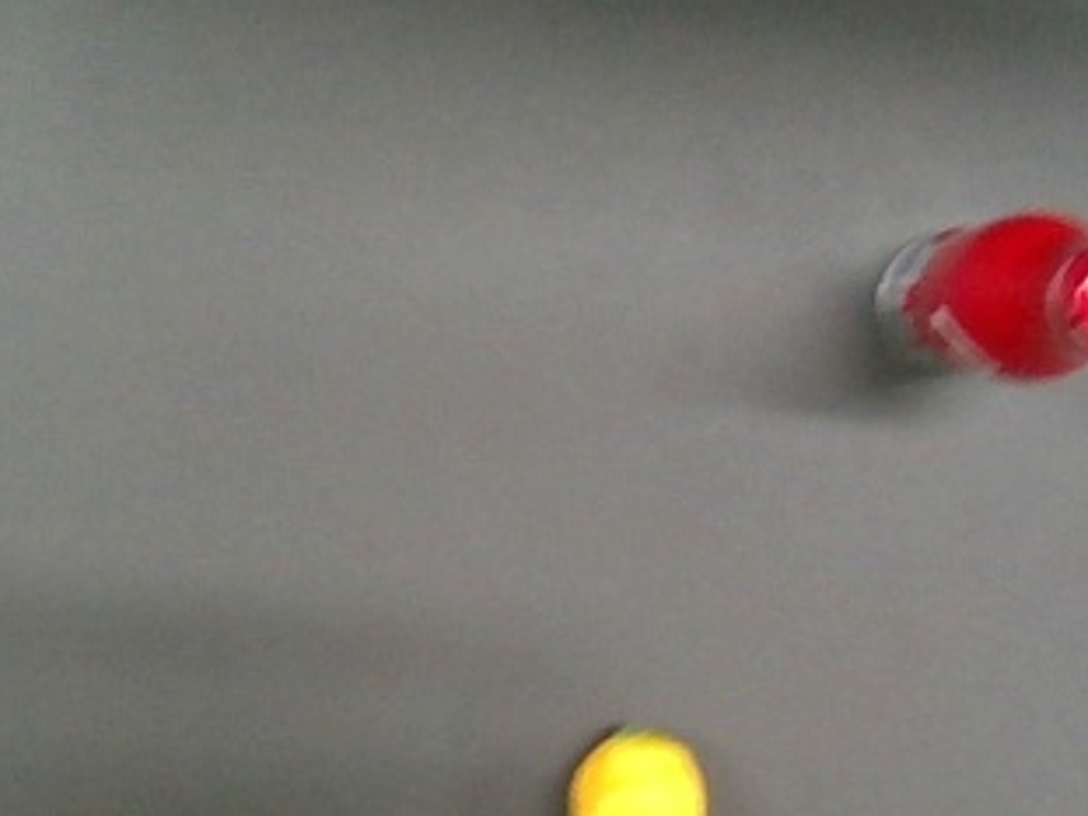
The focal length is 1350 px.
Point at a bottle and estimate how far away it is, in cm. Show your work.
Pixel: (1037, 302)
Edge pixels: (1028, 211), (1028, 379)
Span in the image = 379 − 211 = 168 px
True span ≈ 4.9 cm
Distance = focal length × true span / span in the image = 1350 × 4.9 / 168 = 39.4 cm
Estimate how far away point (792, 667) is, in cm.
54.2
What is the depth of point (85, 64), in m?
0.483
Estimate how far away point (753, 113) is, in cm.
50.0
